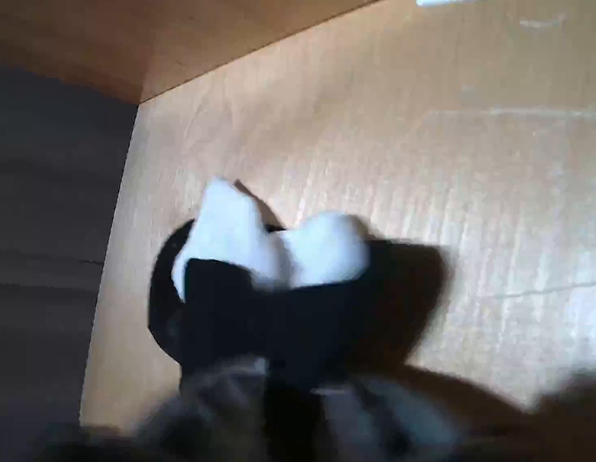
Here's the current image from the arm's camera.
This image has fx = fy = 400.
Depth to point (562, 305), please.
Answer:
That's 81 mm.
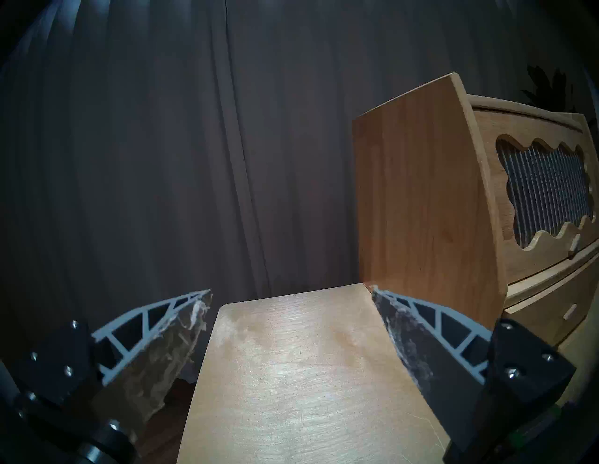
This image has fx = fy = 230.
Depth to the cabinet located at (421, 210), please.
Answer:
That's 306 mm.
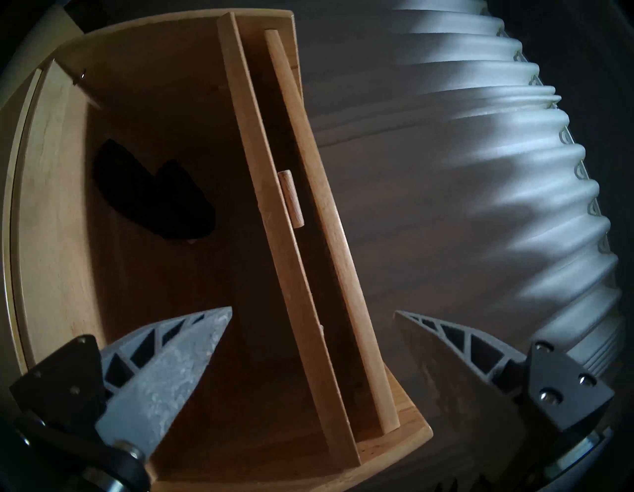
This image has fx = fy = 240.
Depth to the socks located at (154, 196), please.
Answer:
That's 252 mm.
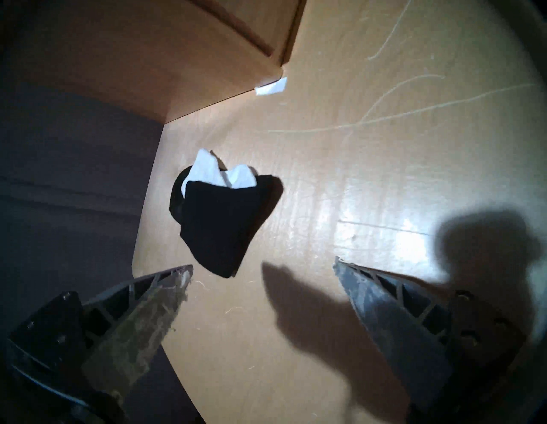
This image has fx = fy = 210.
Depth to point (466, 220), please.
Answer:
That's 79 mm.
